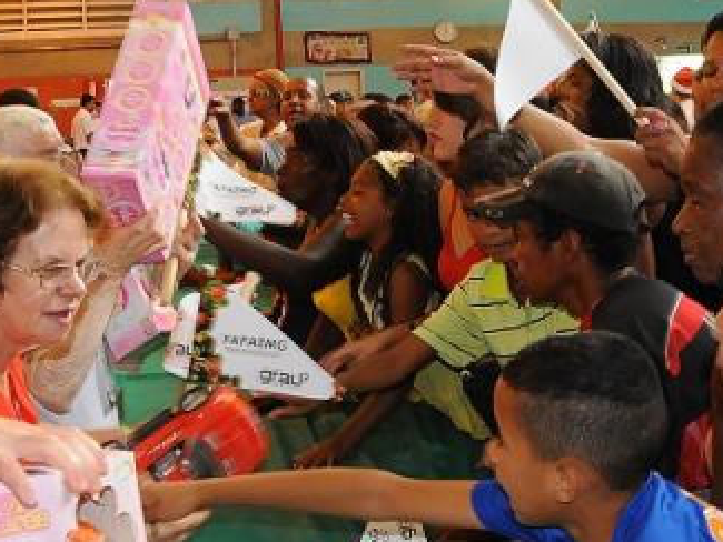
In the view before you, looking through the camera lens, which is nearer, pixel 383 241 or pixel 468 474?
pixel 468 474

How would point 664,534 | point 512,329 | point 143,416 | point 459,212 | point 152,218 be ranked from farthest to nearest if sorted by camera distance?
point 143,416, point 459,212, point 512,329, point 152,218, point 664,534

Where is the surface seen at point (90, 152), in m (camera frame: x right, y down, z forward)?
(-0.47, -0.21, 2.30)

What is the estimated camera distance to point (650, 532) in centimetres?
172

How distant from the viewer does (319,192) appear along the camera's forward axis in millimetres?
5184

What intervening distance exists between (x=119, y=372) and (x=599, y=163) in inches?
128

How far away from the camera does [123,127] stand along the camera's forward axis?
7.62ft

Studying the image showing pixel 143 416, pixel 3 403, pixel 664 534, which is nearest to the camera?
pixel 664 534

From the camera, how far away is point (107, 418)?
313 cm

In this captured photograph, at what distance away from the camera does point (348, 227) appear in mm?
4547

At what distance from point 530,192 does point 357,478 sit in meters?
0.75

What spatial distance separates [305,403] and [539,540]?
2604mm

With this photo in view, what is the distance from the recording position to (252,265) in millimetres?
4782

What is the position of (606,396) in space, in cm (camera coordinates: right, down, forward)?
(37, 19, 193)

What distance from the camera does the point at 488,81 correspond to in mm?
3662

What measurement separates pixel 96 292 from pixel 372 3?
16200 mm

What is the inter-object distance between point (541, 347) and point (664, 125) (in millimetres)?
1224

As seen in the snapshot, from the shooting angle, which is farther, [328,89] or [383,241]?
[328,89]

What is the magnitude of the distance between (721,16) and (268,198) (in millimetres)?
1355

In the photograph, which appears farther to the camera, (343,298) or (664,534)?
(343,298)

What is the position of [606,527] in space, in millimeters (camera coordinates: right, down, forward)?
(372, 390, 1947)

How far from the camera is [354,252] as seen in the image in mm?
4884

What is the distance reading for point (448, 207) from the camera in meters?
4.17
